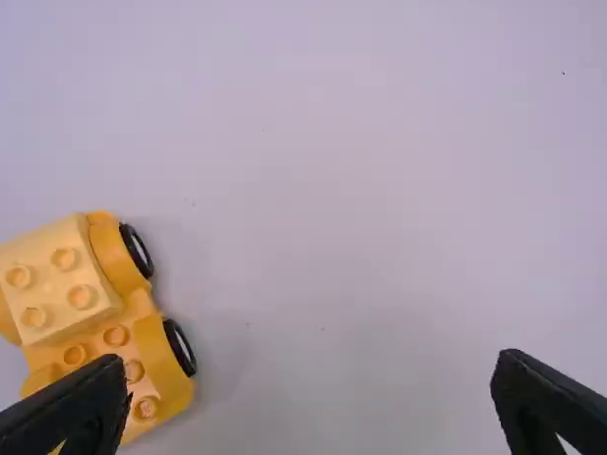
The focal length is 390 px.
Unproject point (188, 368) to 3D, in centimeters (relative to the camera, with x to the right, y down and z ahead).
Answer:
(-4.8, 5.9, 16.2)

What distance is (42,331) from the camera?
141 mm

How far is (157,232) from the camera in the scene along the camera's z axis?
194 mm

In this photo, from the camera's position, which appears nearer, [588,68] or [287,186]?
[287,186]

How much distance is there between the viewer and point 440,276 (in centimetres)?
20.5

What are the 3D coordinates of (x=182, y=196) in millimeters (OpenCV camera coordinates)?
(-63, -16, 201)

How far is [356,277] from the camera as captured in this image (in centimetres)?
20.0

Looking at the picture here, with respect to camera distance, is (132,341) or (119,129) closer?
(132,341)

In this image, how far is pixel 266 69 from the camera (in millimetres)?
230

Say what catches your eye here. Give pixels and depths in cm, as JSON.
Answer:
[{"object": "light yellow block", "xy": [55, 277], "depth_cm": 14.6}]

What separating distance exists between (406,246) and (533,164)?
10.2 cm

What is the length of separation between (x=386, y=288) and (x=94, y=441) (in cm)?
14.8

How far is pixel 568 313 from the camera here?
0.684 ft

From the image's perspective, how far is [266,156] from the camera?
213mm

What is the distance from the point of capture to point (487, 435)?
18.5 cm

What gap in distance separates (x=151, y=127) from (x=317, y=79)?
100 millimetres

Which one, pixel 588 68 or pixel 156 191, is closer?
pixel 156 191

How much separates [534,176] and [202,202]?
0.197 meters
